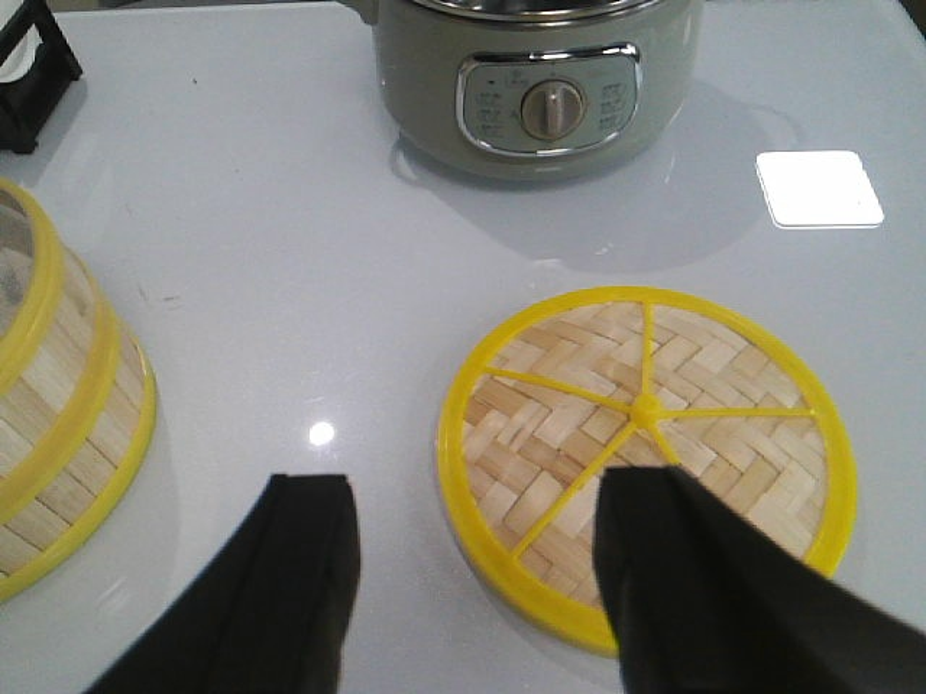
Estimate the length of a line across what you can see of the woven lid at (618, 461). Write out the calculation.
Real size: about 22.1 cm
Edge pixels: (453, 522), (821, 387)
Size in pixels = sqrt((821 - 453)^2 + (522 - 387)^2) = 392 px
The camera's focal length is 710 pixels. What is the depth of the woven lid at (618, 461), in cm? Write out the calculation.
Depth = focal length * real size / size in pixels = 710 * 22.1 / 392 = 40.0 cm
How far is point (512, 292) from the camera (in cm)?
48.6
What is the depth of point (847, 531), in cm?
35.6
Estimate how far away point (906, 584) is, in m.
0.358
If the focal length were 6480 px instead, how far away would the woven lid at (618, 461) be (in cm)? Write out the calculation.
Depth = focal length * real size / size in pixels = 6480 * 22.1 / 392 = 365.3 cm
